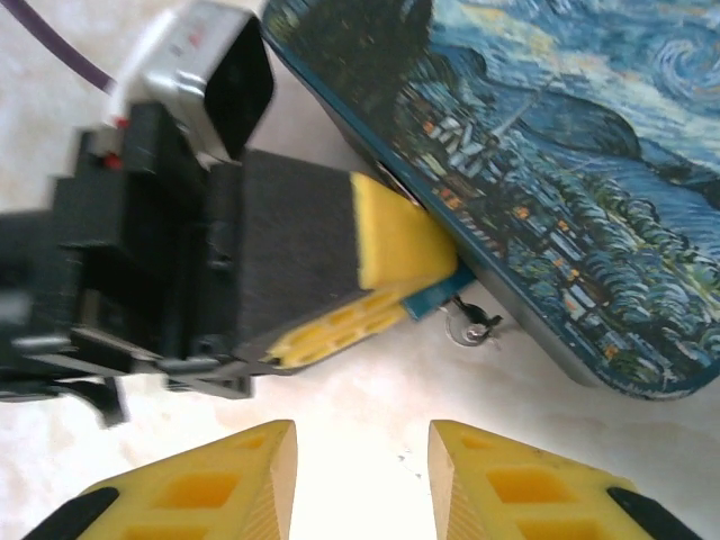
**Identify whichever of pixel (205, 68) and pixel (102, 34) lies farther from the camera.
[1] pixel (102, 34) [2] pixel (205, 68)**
1

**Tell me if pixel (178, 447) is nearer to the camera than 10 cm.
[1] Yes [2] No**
2

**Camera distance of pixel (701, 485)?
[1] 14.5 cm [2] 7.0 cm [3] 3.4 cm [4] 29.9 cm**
1

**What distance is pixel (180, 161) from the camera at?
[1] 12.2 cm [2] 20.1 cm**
1

